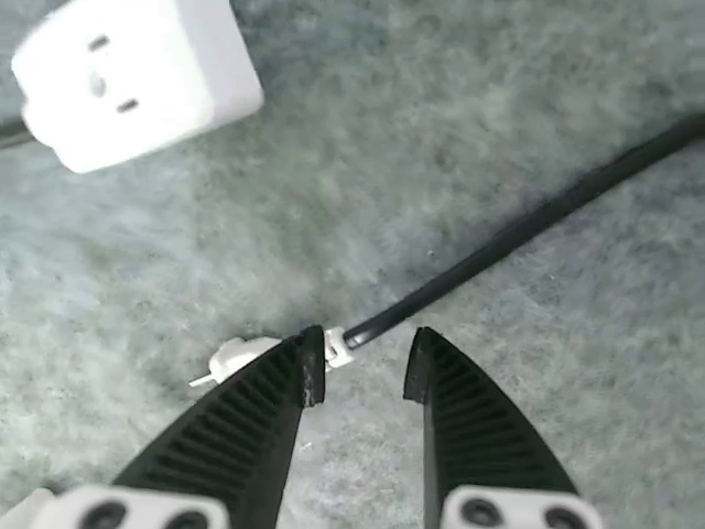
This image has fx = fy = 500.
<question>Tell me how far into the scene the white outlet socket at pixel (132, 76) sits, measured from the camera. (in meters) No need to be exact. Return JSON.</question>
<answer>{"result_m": 0.11}</answer>
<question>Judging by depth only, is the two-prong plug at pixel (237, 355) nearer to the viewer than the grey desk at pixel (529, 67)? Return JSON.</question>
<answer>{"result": false}</answer>
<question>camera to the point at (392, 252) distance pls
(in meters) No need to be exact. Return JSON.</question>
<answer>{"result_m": 0.14}</answer>
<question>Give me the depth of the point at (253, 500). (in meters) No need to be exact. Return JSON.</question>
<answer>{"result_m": 0.08}</answer>
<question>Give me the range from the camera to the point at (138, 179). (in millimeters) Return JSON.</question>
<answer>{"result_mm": 142}</answer>
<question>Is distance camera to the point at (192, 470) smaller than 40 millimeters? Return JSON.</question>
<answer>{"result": false}</answer>
